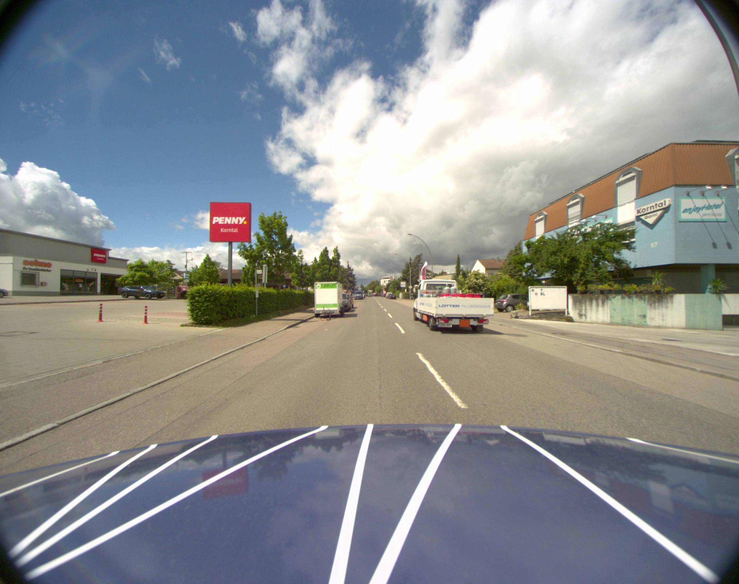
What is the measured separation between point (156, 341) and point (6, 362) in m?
3.00

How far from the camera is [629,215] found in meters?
18.9

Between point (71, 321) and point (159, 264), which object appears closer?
point (71, 321)

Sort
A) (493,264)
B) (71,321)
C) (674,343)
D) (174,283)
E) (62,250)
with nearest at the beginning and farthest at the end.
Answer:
(674,343) < (71,321) < (174,283) < (62,250) < (493,264)

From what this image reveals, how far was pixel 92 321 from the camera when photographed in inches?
459

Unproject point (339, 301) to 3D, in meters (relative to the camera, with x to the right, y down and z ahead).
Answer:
(-2.03, 0.45, 16.73)

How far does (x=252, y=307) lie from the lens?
14.5 m

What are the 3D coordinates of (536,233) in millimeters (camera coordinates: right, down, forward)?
(18817, -6947, 29490)

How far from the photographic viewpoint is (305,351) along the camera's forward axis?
303 inches

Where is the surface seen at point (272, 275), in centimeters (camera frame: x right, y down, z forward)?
(-745, -150, 1957)

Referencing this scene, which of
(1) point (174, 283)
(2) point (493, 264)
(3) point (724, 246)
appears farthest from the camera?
(2) point (493, 264)

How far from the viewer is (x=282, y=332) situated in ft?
37.1

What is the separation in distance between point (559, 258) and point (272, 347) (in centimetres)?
1906

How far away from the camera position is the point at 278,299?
1871 cm

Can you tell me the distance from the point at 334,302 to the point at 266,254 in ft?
23.3

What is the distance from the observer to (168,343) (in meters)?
8.33

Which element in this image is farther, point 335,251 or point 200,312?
point 335,251

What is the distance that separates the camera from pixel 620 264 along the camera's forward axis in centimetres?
1750

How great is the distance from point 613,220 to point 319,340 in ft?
79.4

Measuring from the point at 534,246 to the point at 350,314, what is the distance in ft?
59.2

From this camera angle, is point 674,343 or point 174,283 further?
point 174,283

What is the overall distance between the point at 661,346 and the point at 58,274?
167 ft

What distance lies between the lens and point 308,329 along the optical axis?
41.0 feet
